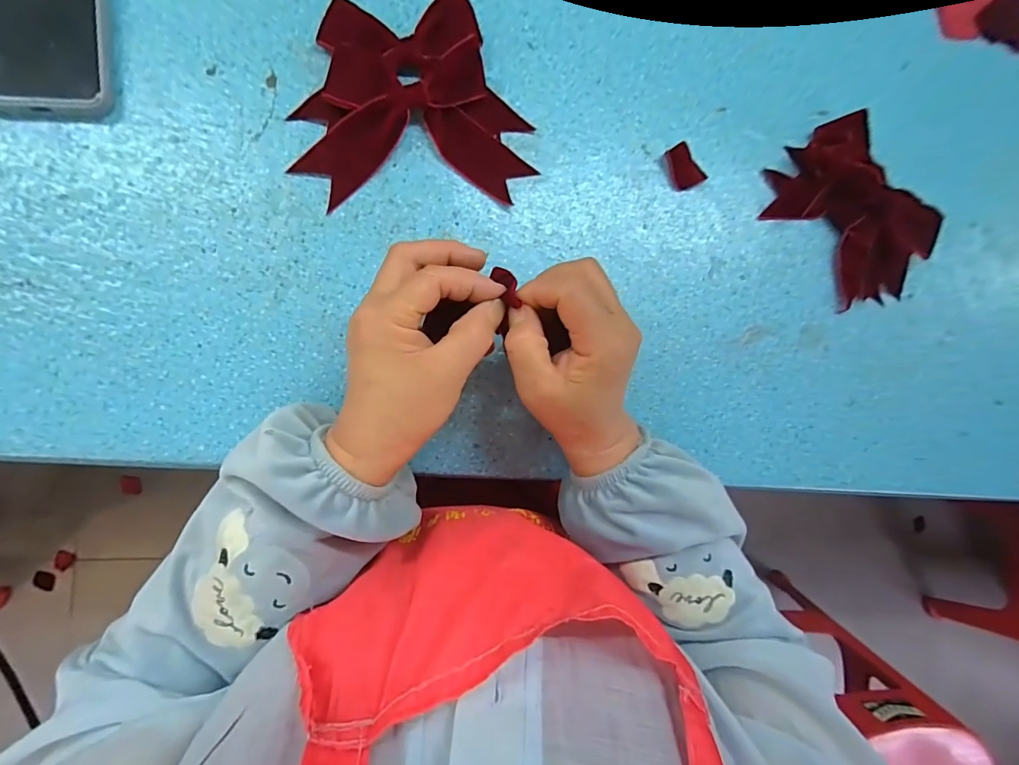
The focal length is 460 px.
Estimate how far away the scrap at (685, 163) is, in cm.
36.7
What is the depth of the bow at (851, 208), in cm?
37.2
